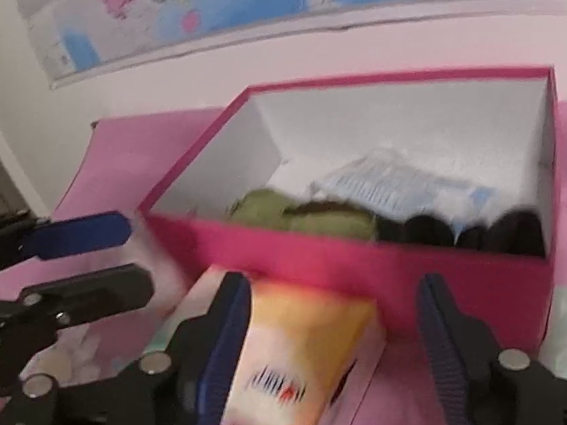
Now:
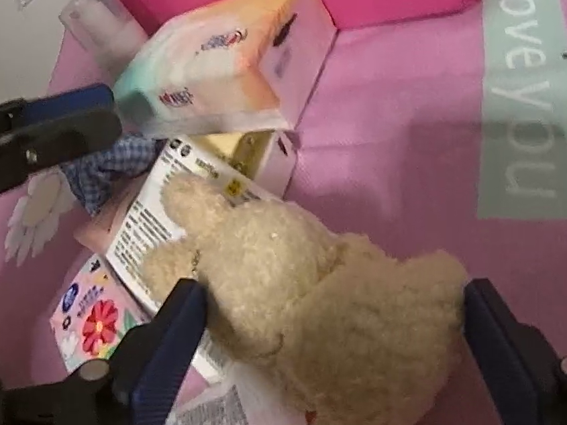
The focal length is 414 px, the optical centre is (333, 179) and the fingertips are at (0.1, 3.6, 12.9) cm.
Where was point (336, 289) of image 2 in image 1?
out of view
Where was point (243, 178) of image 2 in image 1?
out of view
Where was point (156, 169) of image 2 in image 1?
out of view
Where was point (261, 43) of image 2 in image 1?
[319, 409]
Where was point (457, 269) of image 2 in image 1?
out of view
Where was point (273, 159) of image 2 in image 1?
out of view
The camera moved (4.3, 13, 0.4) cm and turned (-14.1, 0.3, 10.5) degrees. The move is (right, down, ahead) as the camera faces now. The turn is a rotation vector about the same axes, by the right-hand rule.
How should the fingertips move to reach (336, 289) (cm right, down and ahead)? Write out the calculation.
Match in image 1: out of view, so can't triangulate
Depth by eye ≈ 10.2 cm
Right of the camera = (x − centre x) × depth ÷ focal length = (336 − 333) × 10.2 ÷ 414 = 0.1 cm
Down from the camera = (y − centre y) × depth ÷ focal length = (289 − 179) × 10.2 ÷ 414 = 2.7 cm
Offset = (right, down, depth) − fingertips = (0.1, 2.7, 10.2) − (0.1, 3.6, 12.9) = (0.0, -0.9, -2.7) cm
Between the fingers? maybe
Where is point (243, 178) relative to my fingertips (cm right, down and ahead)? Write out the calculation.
Match in image 1: out of view, so can't triangulate
Depth by eye ≈ 16.3 cm
Right of the camera = (x − centre x) × depth ÷ focal length = (243 − 333) × 16.3 ÷ 414 = -3.5 cm
Down from the camera = (y − centre y) × depth ÷ focal length = (178 − 179) × 16.3 ÷ 414 = 0.0 cm
Offset = (right, down, depth) − fingertips = (-3.5, 0.0, 16.3) − (0.1, 3.6, 12.9) = (-3.6, -3.6, 3.4) cm
Between the fingers? no
